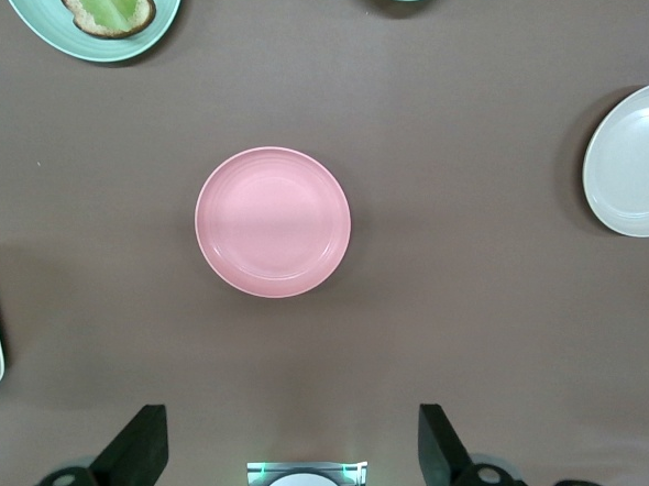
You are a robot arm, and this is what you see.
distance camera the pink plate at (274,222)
Estimated at 56.8 cm.
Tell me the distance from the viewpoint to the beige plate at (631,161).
The camera is 55.4 cm from the beige plate at (631,161).
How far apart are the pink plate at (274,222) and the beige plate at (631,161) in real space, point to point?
47.3 cm or so.
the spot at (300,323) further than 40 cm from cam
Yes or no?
yes
